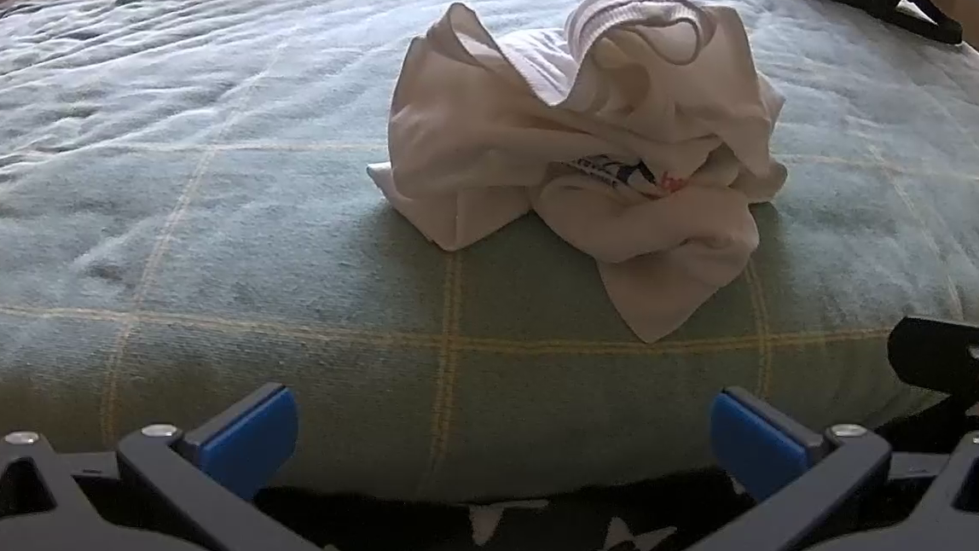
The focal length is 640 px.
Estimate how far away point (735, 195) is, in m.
0.293
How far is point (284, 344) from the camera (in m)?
0.274
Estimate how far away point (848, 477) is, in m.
0.076
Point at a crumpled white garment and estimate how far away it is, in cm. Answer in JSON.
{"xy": [582, 145], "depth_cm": 29.1}
